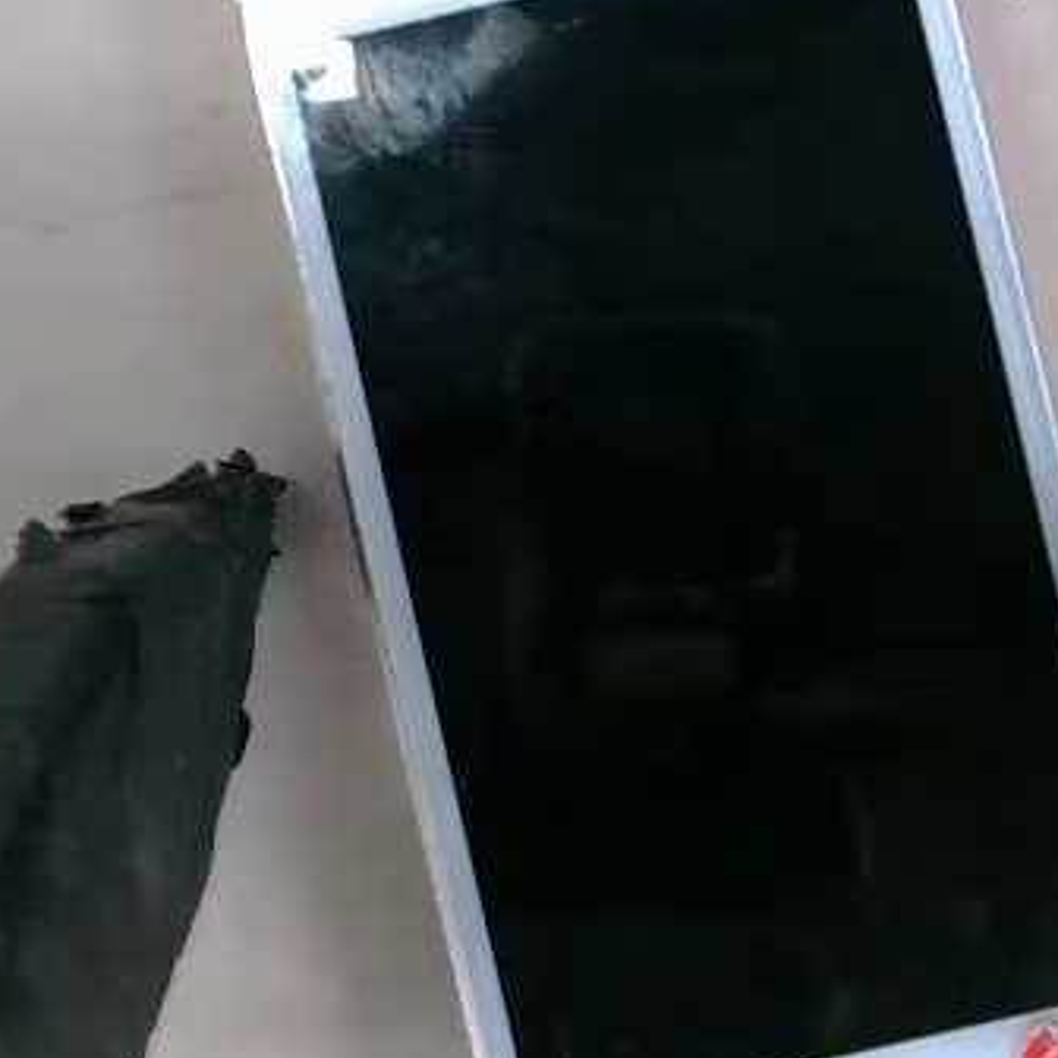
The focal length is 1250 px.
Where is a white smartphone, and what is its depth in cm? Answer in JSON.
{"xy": [773, 760], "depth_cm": 9.4}
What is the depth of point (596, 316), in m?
0.10
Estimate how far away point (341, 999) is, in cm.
9.8
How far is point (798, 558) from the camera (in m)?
0.10
